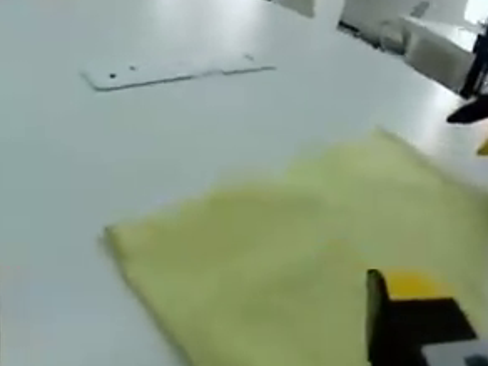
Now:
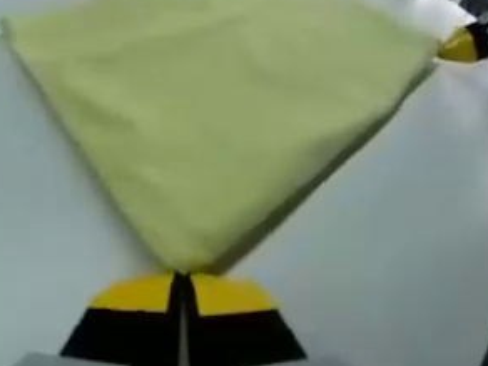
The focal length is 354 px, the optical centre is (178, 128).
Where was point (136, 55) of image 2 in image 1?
[274, 299]
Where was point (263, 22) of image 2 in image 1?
[376, 228]
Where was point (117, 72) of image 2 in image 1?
[261, 327]
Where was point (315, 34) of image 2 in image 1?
[419, 234]
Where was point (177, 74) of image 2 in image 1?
[317, 322]
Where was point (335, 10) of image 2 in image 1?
[428, 191]
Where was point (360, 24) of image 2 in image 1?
[449, 204]
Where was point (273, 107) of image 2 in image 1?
hidden
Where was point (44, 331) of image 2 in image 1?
out of view
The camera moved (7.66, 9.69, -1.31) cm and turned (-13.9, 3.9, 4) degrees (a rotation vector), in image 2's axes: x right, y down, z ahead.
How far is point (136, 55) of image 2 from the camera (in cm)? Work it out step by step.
Match in image 1: (274, 299)
Lens distortion: too large to triangulate
Estimated depth: about 22.5 cm
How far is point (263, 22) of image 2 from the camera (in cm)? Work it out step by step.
Match in image 1: (376, 228)
Lens distortion: too large to triangulate
Estimated depth: about 28.4 cm
